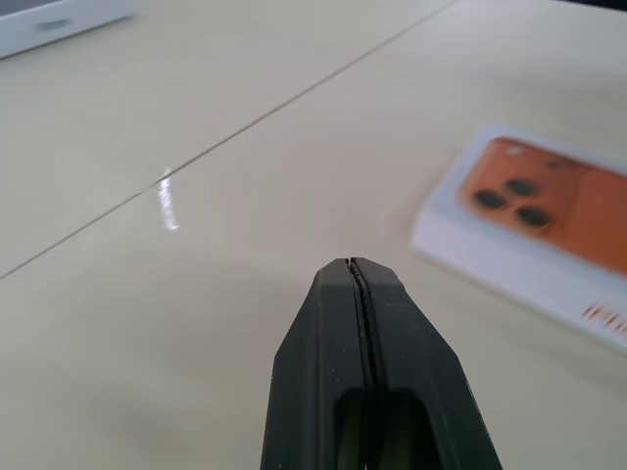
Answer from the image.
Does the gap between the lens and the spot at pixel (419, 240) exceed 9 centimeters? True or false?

True.

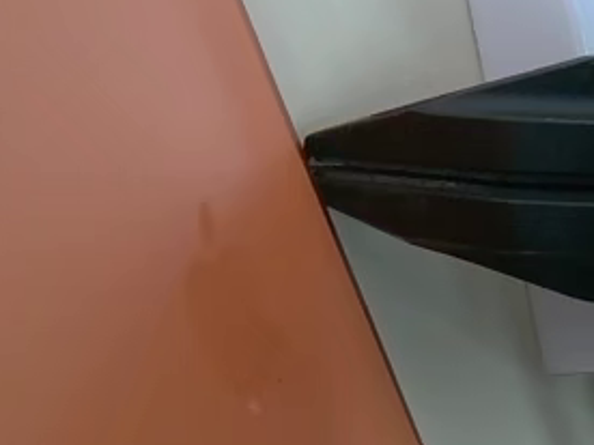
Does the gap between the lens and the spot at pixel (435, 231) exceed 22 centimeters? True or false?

False.

